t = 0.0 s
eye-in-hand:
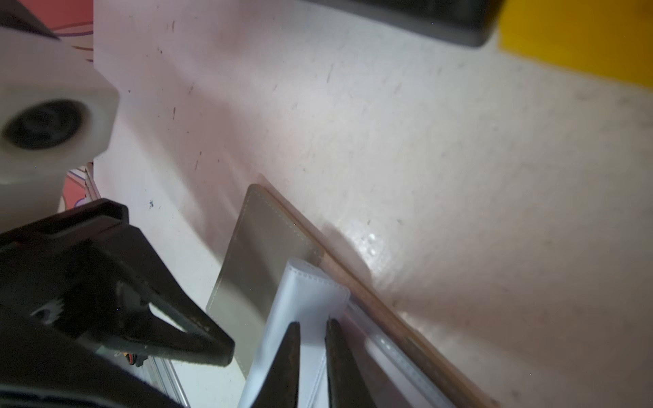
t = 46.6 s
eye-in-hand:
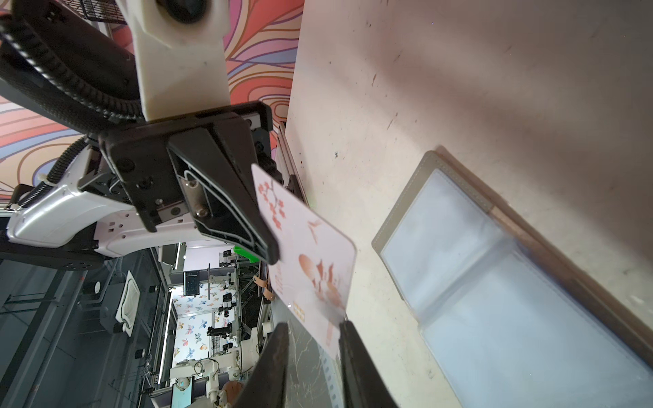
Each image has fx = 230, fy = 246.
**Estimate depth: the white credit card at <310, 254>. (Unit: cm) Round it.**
Roughly 9 cm.

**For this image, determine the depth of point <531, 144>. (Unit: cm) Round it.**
Roughly 12 cm.

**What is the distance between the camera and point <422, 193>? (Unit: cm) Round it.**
Roughly 17 cm.

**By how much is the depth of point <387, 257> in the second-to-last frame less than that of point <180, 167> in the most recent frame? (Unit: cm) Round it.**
4 cm.

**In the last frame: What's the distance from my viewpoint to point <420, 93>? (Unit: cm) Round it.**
Roughly 18 cm.

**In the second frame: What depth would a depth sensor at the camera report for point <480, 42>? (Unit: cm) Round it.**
Roughly 14 cm.

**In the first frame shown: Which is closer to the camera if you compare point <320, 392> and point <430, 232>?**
Point <430, 232>.

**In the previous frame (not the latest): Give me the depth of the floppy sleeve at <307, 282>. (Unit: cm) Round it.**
Roughly 9 cm.

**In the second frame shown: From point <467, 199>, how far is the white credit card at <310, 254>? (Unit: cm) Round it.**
Roughly 11 cm.

